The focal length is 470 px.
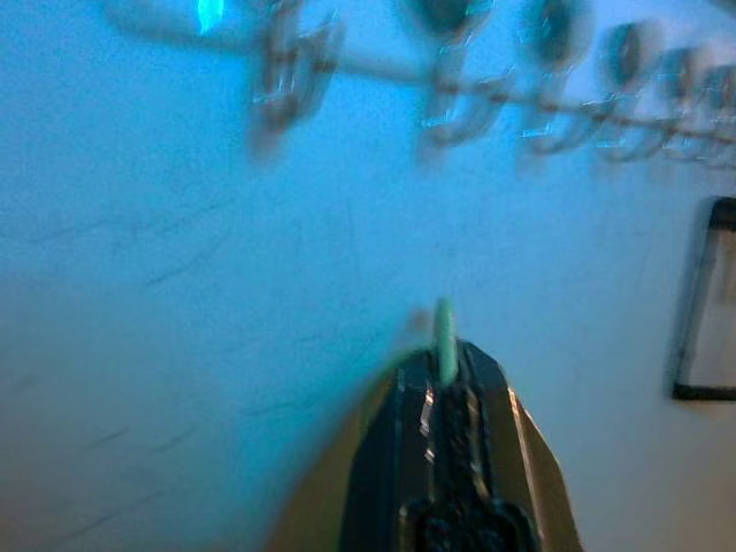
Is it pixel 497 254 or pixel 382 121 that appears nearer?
pixel 382 121

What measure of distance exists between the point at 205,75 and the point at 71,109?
22 millimetres

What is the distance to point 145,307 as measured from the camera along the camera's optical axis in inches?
3.28

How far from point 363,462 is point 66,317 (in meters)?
0.055

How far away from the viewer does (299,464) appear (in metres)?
0.104

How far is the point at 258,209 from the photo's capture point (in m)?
0.091

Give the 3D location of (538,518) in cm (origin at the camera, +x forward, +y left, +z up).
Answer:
(6.3, -2.3, -3.3)

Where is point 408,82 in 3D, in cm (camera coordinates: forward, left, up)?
(10.3, -0.8, 4.3)

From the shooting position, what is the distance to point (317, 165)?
9.6 centimetres

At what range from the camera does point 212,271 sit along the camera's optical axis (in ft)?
0.290

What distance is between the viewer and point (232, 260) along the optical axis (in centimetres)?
9.0

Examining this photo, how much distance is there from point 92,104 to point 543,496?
91 millimetres

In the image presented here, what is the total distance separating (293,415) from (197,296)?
34mm

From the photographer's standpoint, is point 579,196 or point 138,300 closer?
point 138,300

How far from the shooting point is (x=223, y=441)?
9.5 centimetres

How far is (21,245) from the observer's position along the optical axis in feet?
0.237

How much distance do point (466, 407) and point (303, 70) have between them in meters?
0.069

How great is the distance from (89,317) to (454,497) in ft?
0.216

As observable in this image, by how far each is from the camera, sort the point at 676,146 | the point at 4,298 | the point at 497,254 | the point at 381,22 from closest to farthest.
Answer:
the point at 4,298 → the point at 381,22 → the point at 497,254 → the point at 676,146

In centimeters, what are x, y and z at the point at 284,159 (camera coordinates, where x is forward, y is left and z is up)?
(9.2, 1.7, 2.3)

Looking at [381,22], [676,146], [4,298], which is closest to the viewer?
[4,298]

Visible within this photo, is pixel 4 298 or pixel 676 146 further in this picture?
pixel 676 146

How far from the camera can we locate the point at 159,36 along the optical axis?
0.076 meters
